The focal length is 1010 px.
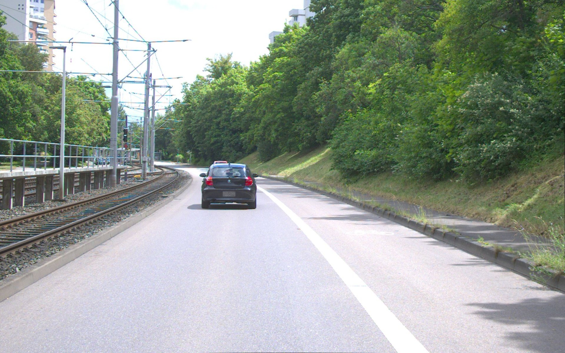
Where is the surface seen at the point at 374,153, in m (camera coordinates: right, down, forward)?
(3.88, -0.81, 41.79)

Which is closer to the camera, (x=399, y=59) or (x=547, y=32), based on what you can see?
(x=547, y=32)

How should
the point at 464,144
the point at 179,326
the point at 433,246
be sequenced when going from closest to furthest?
1. the point at 179,326
2. the point at 433,246
3. the point at 464,144

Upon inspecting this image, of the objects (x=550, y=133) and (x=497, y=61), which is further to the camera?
(x=497, y=61)

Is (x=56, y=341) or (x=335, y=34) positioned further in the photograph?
(x=335, y=34)

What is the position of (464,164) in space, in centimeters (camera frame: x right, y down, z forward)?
(569, -25, 3115)

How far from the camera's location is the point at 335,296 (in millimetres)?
11377

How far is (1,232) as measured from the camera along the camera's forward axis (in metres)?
20.8

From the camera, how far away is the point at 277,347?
8.22 m

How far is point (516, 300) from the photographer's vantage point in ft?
36.8

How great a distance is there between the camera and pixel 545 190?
22.2 metres

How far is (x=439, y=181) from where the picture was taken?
1349 inches

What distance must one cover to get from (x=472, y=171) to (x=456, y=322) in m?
22.1

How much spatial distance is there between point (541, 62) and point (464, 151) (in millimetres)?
3666

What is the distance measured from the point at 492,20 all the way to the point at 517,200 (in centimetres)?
690

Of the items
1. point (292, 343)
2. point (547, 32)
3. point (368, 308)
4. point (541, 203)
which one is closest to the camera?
point (292, 343)

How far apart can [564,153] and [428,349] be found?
16970 millimetres

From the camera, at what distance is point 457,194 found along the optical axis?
28688 mm

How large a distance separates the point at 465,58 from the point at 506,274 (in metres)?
19.6

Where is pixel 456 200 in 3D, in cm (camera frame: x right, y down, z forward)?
(480, 76, 2758)

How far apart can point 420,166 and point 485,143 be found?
10037 mm

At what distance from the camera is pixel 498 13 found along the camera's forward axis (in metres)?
28.0

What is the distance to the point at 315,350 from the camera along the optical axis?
8.17 m
